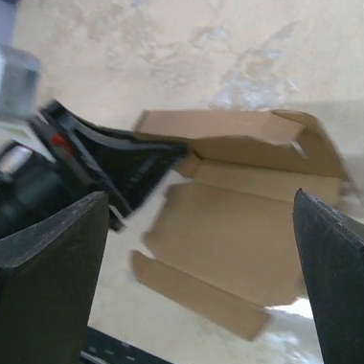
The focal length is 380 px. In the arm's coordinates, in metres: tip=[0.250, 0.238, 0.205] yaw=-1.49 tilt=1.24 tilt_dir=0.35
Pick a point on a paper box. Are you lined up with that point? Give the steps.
Paper box: at (223, 249)
Going straight down, the gripper lands at: (346, 229)
Offset right in the image ≈ -0.085 m
Offset up in the image ≈ -0.015 m
Image right, in the arm's axes = (cos(yaw), sin(yaw)) = (cos(-1.49), sin(-1.49)) = (0.081, -0.997)
Image up, in the arm's axes = (-sin(yaw), cos(yaw)) = (0.997, 0.081)
Move = offset right × image right + offset up × image up = -0.085 × (0.081, -0.997) + (-0.015) × (0.997, 0.081) = (-0.022, 0.084) m
Goal = tip + move = (0.250, 0.238) + (-0.022, 0.084) = (0.228, 0.322) m
Length of the move = √((-0.022)² + 0.084²) = 0.087 m
Lined up (within 0.02 m)? 0.087 ≥ 0.02, so no
